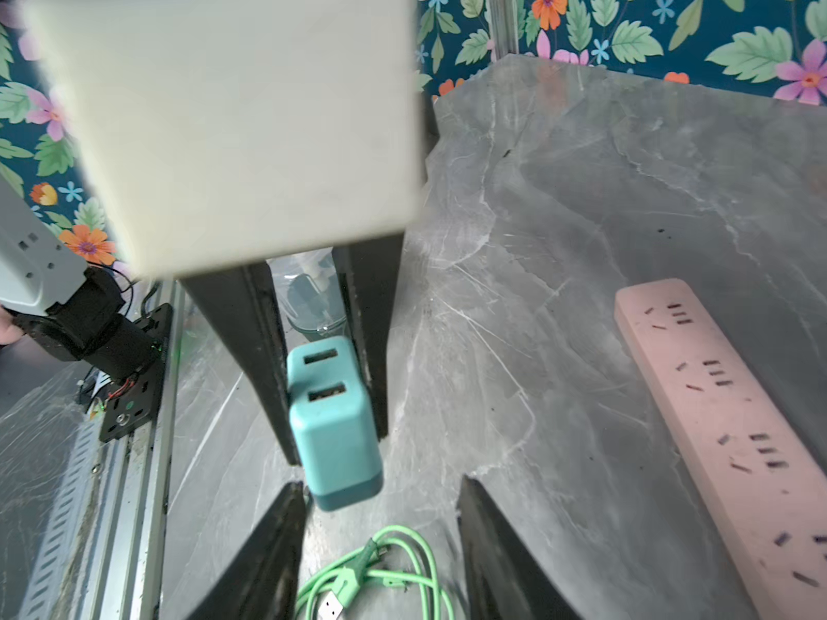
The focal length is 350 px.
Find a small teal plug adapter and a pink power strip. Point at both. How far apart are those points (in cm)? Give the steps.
Small teal plug adapter: pixel (335, 435), depth ≈ 10.5 cm
Pink power strip: pixel (738, 445), depth ≈ 18.3 cm
Difference in the image plane ≈ 20.7 cm
Depth difference = 18.3 - 10.5 = 7.8 cm
Total distance = √(difference in the image plane² + depth difference²) = √(20.7² + 7.8²) = 22.1 cm
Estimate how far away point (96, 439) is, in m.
0.42
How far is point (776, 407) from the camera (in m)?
0.19
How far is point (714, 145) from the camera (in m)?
0.35
